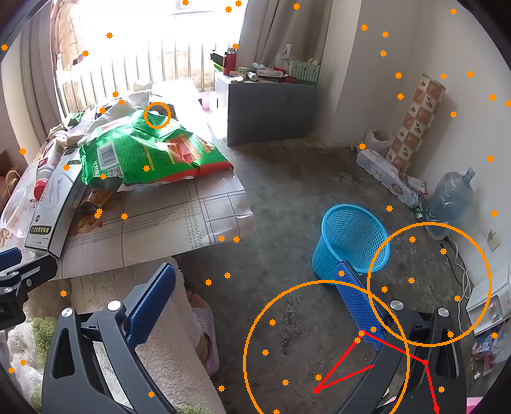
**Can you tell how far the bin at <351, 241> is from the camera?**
0.666 metres

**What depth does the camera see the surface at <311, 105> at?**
1.104 metres

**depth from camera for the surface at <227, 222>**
0.214 metres

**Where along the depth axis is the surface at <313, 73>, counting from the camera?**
0.963 metres

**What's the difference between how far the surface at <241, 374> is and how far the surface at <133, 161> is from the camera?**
0.256 metres

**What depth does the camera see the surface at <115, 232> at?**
0.187 metres

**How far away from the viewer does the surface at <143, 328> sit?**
0.064 metres

